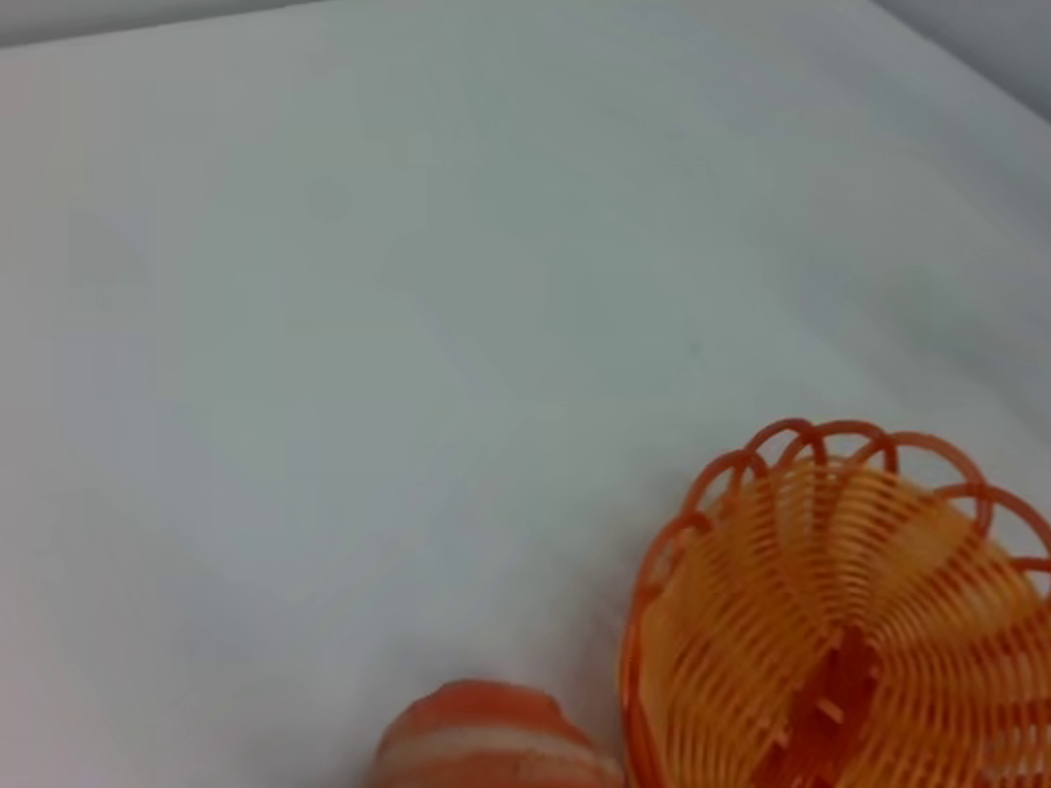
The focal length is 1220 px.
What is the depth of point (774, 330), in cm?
46.2
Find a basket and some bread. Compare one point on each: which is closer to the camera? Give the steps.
Basket: pixel (897, 571), depth ≈ 35.8 cm
Bread: pixel (493, 776), depth ≈ 24.2 cm
Compare the depths: 24.2 < 35.8
Answer: bread
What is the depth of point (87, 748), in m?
0.26
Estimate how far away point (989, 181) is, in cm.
63.2
